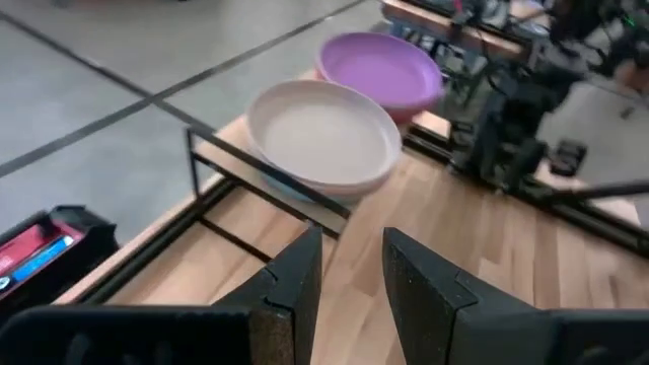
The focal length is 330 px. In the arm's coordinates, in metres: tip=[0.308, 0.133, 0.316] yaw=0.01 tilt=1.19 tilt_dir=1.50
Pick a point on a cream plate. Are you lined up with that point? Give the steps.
Cream plate: pixel (325, 137)
Going straight down, the gripper lands: below the picture
Offset right in the picture ≈ 0.015 m
Offset up in the picture ≈ 0.274 m
Picture right, in the arm's axes = (cos(yaw), sin(yaw)) = (cos(0.01), sin(0.01)) = (1.000, 0.010)
Picture up, in the arm's axes = (-sin(yaw), cos(yaw)) = (-0.010, 1.000)
Move = offset right × picture right + offset up × picture up = 0.015 × (1.000, 0.010) + 0.274 × (-0.010, 1.000) = (0.012, 0.274) m
Target = tip + move = (0.308, 0.133) + (0.012, 0.274) = (0.320, 0.407) m
Length of the move = √(0.012² + 0.274²) = 0.274 m
Lined up (within 0.02 m)? 0.274 ≥ 0.02, so no
